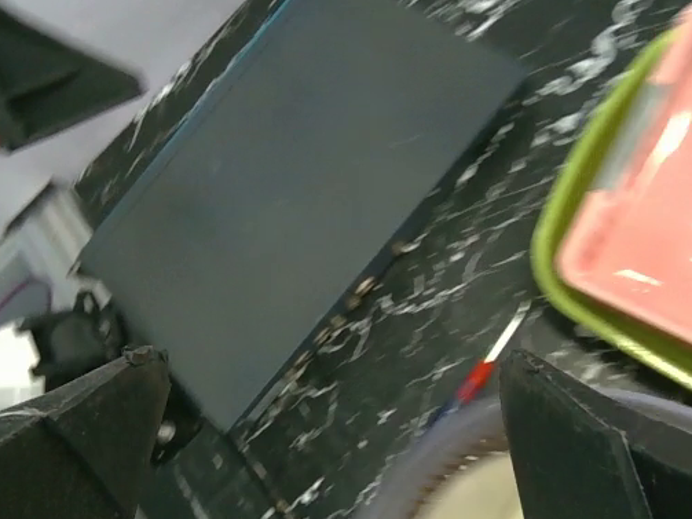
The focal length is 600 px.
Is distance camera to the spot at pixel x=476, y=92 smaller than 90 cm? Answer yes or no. Yes.
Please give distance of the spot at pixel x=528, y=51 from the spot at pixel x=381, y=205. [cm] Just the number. 22.4
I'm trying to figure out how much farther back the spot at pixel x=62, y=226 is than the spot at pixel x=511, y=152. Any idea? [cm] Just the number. 19.0
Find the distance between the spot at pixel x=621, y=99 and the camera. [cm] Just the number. 47.9
